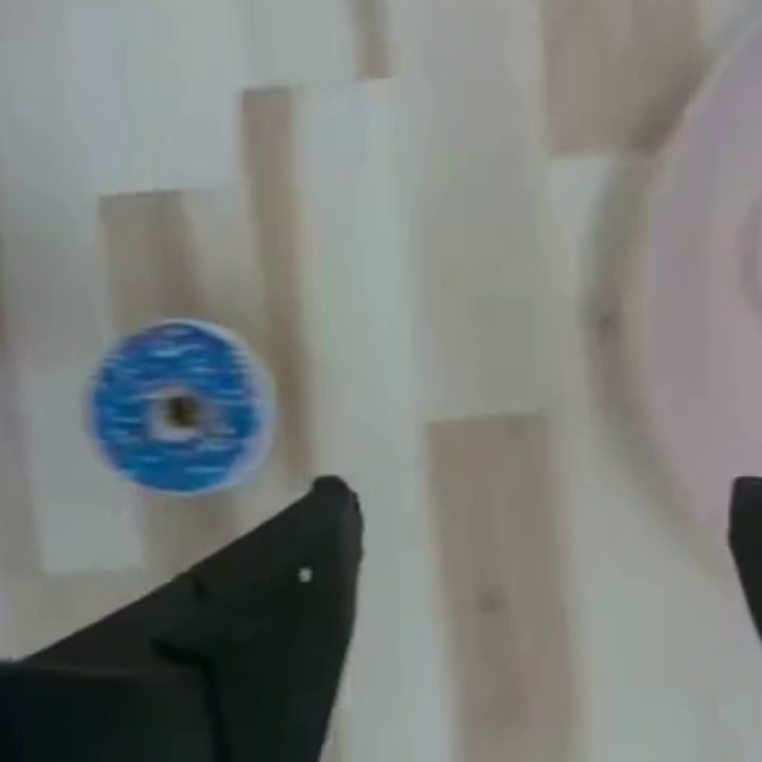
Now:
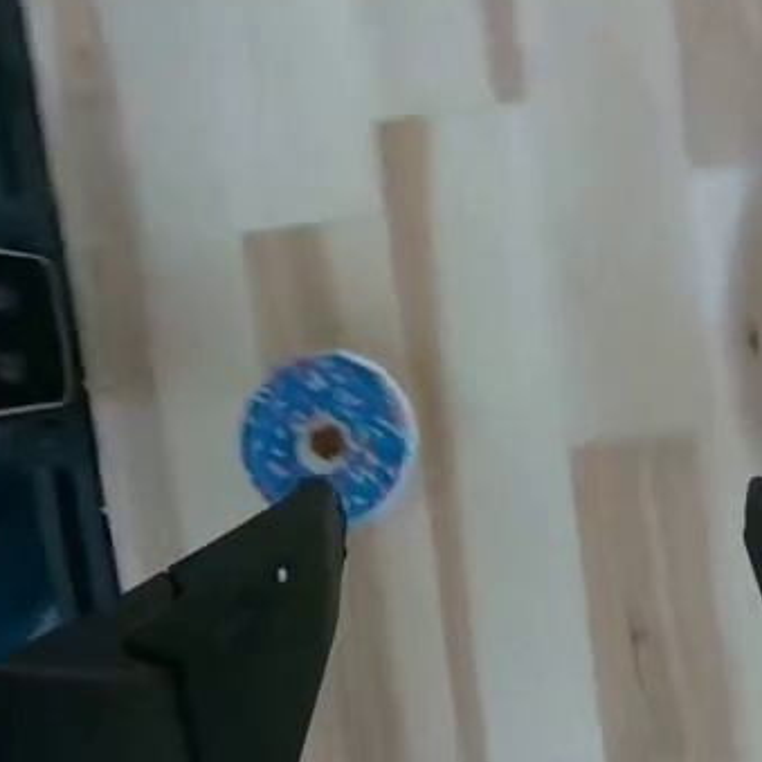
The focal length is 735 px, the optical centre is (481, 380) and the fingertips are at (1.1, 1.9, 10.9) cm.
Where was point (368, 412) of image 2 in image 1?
[222, 382]
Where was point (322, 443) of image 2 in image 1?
[176, 412]
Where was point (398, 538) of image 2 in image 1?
[249, 508]
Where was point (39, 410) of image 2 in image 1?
out of view
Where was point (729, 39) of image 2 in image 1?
[591, 35]
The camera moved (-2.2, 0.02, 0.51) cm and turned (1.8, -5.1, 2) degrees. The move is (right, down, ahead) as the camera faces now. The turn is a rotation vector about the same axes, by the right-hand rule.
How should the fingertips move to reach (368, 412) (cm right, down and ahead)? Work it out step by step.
In image 1: (222, 382)
Lens distortion: small
Without the rotation = (222, 382) rotated by (-1.8, 5.1, -2) degrees = (294, 412)
Parallax in x = 294 - 368 = -74 px
Pixels from centre = 294 - 481 = -187 px
Depth = (focal length * move right - pixels from centre * move ahead) / parallax = (735 * (-2.2) - (-187) * 0.51) / (-74) = (-1617 - (-95.37)) / (-74) = -1521.63 / (-74) = 20.6 cm
Right of the camera = (x - centre x) * depth / focal length = (368 - 481) * 20.6 / 735 = -3.2 cm
Down from the camera = (y - centre y) * depth / focal length = (412 - 380) * 20.6 / 735 = 0.9 cm
Offset = (right, down, depth) - fingertips = (-3.2, 0.9, 20.6) - (1.1, 1.9, 10.9) = (-4.3, -1.0, 9.7) cm
Between the fingers? no
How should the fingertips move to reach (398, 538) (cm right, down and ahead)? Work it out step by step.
In image 1: (249, 508)
Lens distortion: small
Without the rotation = (249, 508) rotated by (-1.8, 5.1, -2) degrees = (323, 535)
Parallax in x = 323 - 398 = -75 px
Pixels from centre = 323 - 481 = -158 px
Depth = (focal length * move right - pixels from centre * move ahead) / parallax = (735 * (-2.2) - (-158) * 0.51) / (-75) = (-1617 - (-80.58)) / (-75) = -1536.42 / (-75) = 20.5 cm
Right of the camera = (x - centre x) * depth / focal length = (398 - 481) * 20.5 / 735 = -2.3 cm
Down from the camera = (y - centre y) * depth / focal length = (538 - 380) * 20.5 / 735 = 4.4 cm
Offset = (right, down, depth) - fingertips = (-2.3, 4.4, 20.5) - (1.1, 1.9, 10.9) = (-3.4, 2.5, 9.6) cm
Between the fingers? no
